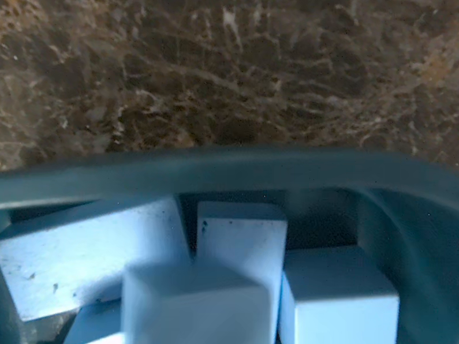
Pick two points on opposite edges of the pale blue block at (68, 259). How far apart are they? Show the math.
Real size ≈ 6.0 cm
Edges: (4, 276), (183, 230)
Size in the image = √((183 - 4)² + (276 - 230)²) = 185 px
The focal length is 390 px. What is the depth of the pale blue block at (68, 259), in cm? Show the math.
Depth = focal length · real size / size in the image = 390 · 6.0 / 185 = 12.6 cm
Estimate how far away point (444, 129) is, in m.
0.13
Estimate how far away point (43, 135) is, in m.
0.13
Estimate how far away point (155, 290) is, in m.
0.11
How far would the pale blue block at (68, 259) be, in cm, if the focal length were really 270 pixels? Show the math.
Depth = focal length · real size / size in the image = 270 · 6.0 / 185 = 8.8 cm
